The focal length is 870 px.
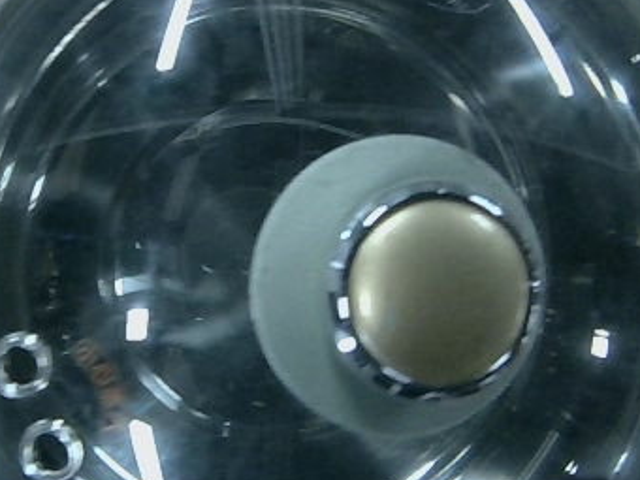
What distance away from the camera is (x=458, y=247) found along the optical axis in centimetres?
17.9

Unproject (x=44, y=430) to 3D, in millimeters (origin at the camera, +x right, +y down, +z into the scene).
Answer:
(-80, 56, 250)

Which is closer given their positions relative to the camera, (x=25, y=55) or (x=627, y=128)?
(x=25, y=55)

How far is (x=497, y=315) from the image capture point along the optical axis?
0.180 metres

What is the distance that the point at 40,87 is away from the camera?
0.775 feet

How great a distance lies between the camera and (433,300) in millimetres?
178

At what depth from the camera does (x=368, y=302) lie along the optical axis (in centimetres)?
17.5

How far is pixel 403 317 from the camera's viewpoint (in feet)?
0.579

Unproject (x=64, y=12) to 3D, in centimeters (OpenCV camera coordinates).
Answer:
(-7.0, -6.2, 23.0)

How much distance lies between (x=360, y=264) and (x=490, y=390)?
0.125 feet

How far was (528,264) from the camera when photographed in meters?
0.183

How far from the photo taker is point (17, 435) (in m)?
0.242

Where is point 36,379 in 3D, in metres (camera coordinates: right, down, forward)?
(-0.083, 0.041, 0.252)

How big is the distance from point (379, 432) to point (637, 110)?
13.3 cm

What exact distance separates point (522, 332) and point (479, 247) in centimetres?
1.9

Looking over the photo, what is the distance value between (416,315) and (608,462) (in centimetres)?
13.1

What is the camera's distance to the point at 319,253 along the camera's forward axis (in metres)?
0.182

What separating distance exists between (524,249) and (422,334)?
0.090ft

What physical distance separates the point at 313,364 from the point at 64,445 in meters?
0.105
